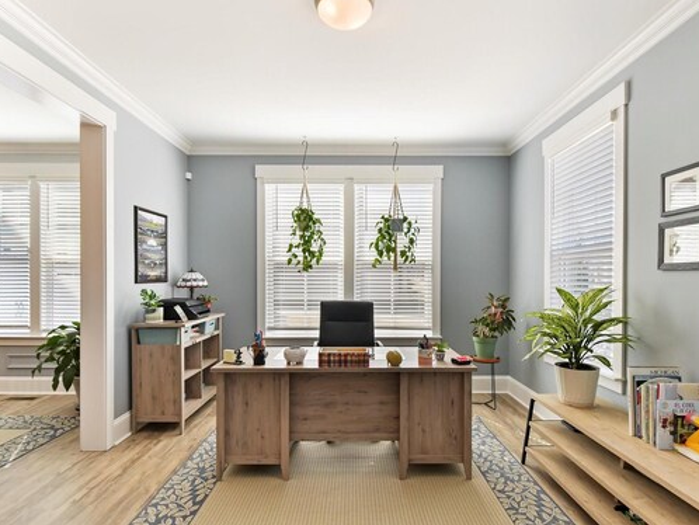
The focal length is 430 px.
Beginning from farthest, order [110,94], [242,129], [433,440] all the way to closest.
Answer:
1. [242,129]
2. [110,94]
3. [433,440]

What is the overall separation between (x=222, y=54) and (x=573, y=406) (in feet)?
10.4

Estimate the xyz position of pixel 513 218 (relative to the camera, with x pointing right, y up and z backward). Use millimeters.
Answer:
(1824, 484, -4769)

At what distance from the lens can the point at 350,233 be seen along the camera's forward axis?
4863 mm

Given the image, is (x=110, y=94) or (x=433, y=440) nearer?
(x=433, y=440)

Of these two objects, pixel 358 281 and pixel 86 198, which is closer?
pixel 86 198

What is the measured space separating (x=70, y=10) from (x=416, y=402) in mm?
3048

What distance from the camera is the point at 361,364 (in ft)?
8.97

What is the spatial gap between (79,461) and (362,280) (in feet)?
9.99

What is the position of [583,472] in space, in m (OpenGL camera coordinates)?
(1.42, -1.27, -2.52)

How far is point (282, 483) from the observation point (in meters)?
2.68

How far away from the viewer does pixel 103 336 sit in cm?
319

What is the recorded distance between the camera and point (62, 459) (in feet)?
9.99

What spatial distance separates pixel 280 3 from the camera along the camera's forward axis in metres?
2.32

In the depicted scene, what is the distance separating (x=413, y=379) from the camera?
109 inches

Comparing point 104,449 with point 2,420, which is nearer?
point 104,449

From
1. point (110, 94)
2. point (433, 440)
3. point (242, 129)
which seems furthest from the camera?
point (242, 129)

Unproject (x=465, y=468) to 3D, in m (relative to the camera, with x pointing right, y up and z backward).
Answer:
(0.76, -1.35, -2.73)

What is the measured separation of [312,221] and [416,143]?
146 centimetres

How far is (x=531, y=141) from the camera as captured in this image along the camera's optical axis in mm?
4272

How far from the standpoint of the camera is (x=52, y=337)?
147 inches

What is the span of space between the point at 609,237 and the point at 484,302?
1.99 m

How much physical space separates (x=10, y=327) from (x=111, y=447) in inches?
103
